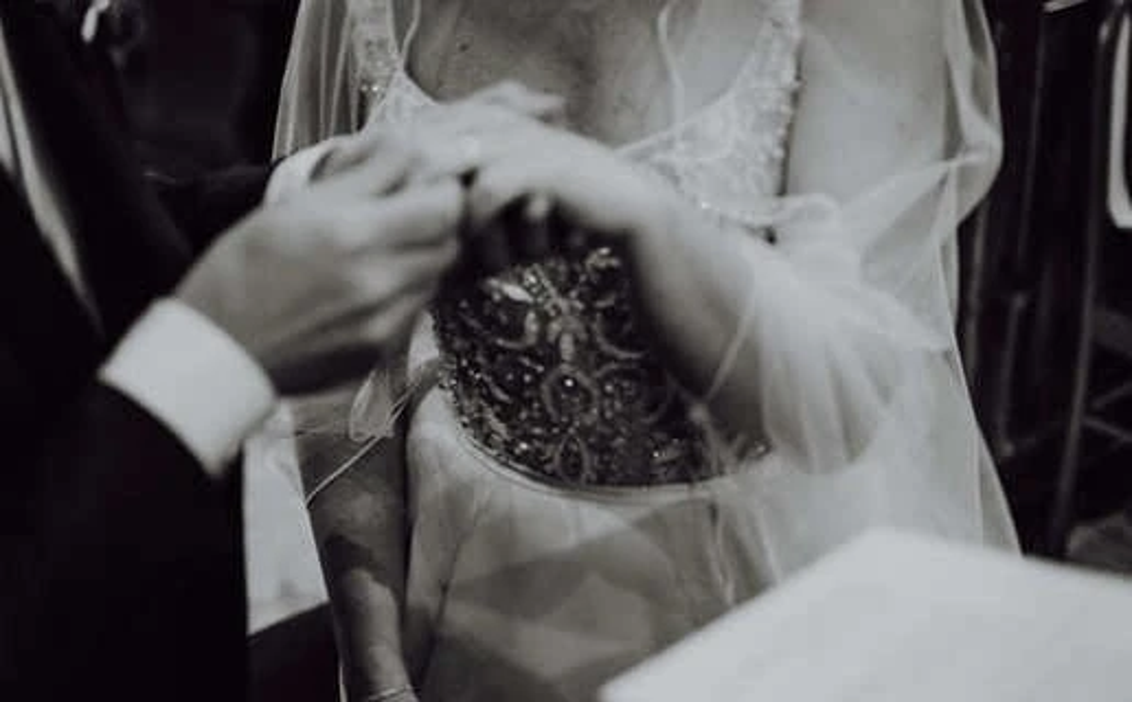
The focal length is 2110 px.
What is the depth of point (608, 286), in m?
1.47
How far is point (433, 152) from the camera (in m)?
1.15
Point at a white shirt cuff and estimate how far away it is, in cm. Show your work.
Position in the image: (191, 382)
Edges: (132, 327), (248, 433)
Span in the image = √((248 − 132)² + (433 − 327)²) = 157 px
True span ≈ 8.0 cm
Depth = focal length × true span ÷ span in the image = 2110 × 8.0 ÷ 157 = 107.5 cm
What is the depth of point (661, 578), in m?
1.51
